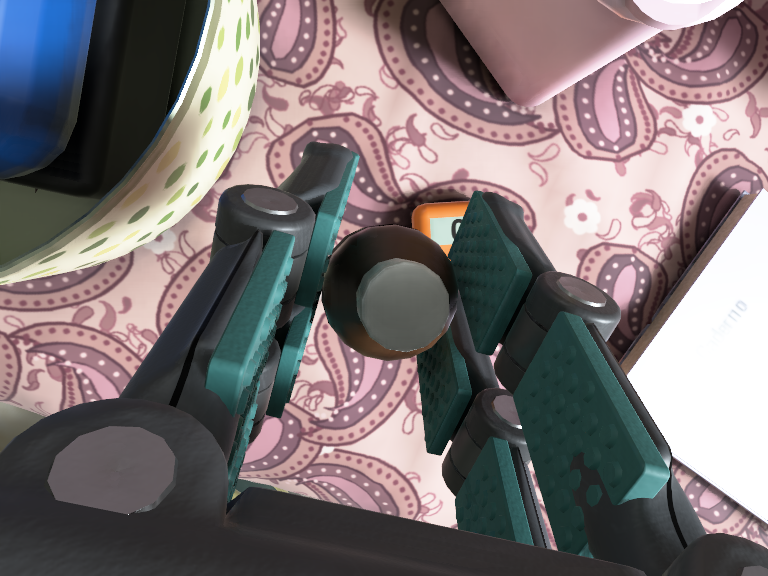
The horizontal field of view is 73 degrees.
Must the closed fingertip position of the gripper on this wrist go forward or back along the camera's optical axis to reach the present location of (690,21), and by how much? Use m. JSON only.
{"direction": "forward", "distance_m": 0.030}

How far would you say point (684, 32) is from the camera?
287mm

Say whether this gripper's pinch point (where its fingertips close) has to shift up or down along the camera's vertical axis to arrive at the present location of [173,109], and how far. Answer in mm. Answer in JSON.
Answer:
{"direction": "up", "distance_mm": 56}

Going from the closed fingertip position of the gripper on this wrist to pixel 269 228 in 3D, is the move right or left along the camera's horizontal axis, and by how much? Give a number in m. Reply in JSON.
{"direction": "left", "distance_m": 0.019}

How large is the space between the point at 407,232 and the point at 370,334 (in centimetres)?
2.9

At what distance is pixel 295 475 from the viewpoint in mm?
304

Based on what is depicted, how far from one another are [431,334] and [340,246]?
3.9 centimetres

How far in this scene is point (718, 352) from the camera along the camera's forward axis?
295mm

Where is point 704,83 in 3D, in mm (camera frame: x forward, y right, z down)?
(289, 179, -114)

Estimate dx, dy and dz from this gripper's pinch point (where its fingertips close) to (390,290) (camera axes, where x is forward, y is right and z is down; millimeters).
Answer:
(-32, 0, 1)

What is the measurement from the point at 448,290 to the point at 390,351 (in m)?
0.019

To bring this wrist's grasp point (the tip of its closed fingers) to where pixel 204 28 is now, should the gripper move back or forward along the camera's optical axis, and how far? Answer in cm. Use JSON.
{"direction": "forward", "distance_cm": 3.4}

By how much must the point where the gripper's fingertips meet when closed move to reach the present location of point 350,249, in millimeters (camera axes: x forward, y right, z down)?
(-15, -8, -8)

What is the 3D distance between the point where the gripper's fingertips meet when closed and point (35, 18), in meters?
0.125

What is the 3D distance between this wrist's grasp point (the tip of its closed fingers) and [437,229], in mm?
142

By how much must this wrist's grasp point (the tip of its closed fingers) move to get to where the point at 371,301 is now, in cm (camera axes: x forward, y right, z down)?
(-3.2, -0.3, 0.3)

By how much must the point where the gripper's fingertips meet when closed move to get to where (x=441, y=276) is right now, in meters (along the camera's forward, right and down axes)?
(-0.016, 0.011, -0.002)

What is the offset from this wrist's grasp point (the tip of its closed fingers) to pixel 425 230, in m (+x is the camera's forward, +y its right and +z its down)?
(0.137, 0.020, -0.029)

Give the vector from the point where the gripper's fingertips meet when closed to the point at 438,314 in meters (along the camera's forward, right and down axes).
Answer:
(-0.031, 0.009, 0.006)

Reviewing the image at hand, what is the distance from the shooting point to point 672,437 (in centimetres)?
29.7
